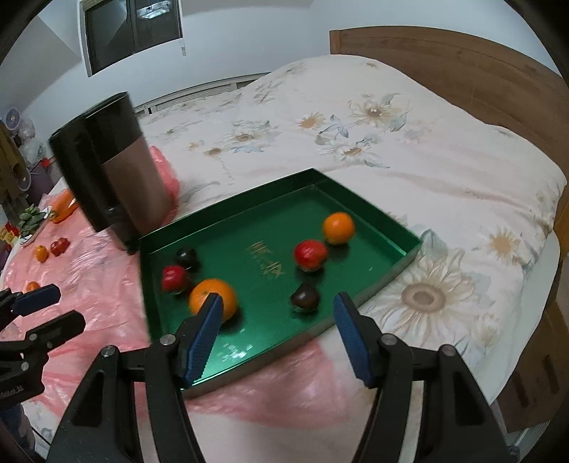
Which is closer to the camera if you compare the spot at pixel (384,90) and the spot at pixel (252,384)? The spot at pixel (252,384)
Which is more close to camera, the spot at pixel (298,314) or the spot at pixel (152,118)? The spot at pixel (298,314)
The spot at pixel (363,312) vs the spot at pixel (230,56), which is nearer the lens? The spot at pixel (363,312)
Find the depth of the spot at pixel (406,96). 0.477 meters
